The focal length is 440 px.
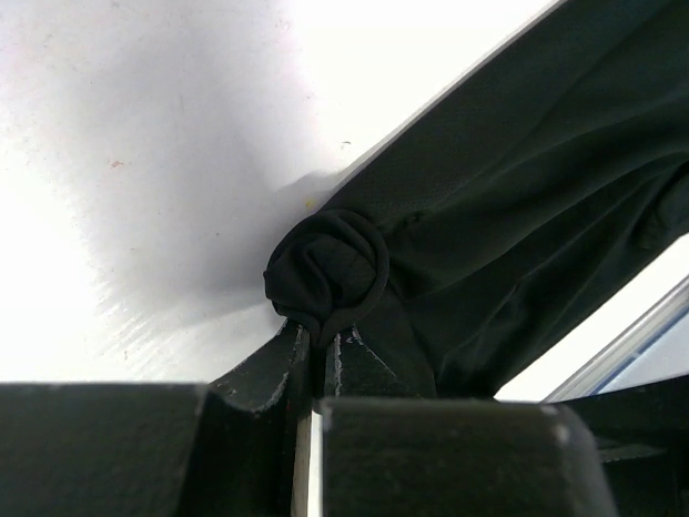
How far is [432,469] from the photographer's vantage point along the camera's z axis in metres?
0.030

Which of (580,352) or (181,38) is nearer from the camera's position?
(181,38)

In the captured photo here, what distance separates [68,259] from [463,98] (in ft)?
0.414

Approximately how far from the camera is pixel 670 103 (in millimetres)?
173

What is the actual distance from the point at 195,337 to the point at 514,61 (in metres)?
0.141

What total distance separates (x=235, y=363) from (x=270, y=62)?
0.343ft

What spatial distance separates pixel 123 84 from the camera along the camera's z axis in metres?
0.095

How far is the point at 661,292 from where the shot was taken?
0.368 metres

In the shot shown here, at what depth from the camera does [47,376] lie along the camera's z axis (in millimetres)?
124

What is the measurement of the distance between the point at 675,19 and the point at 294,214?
0.155 metres

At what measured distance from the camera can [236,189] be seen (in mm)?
123

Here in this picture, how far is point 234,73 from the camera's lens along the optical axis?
10.6 centimetres

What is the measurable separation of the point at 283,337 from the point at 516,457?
82mm

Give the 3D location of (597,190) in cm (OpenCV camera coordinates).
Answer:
(11.3, -3.0, 19.2)

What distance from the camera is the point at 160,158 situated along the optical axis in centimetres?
10.8

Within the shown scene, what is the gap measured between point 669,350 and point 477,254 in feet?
1.341

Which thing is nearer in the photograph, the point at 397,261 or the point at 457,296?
the point at 397,261

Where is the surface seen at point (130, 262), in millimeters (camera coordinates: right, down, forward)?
(-59, 1, 118)

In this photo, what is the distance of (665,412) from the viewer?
14.9 centimetres

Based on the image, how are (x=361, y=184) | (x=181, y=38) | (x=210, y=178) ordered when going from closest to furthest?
1. (x=181, y=38)
2. (x=210, y=178)
3. (x=361, y=184)

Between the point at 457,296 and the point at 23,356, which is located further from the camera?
the point at 457,296

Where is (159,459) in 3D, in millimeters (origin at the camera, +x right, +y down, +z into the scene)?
(-13, 14, 30)

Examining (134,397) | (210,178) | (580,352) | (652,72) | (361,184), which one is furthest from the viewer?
(580,352)
